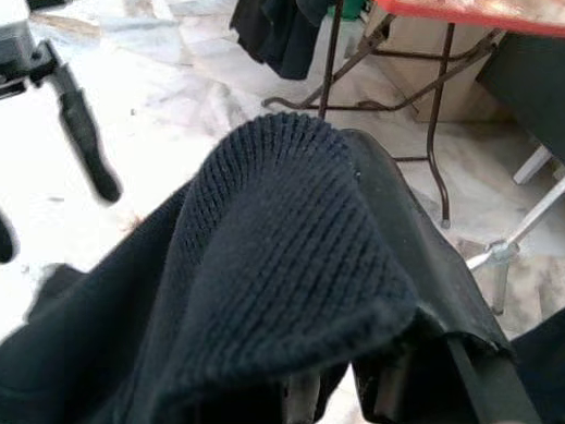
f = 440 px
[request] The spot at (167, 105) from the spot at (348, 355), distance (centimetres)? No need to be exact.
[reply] 153
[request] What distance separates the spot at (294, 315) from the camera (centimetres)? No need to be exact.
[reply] 7
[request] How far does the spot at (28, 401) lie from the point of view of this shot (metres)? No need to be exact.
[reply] 0.13
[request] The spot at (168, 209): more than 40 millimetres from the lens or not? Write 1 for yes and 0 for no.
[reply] 1
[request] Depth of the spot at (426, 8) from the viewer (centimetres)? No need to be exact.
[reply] 71
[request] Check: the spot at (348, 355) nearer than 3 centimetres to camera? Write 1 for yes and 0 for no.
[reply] 0
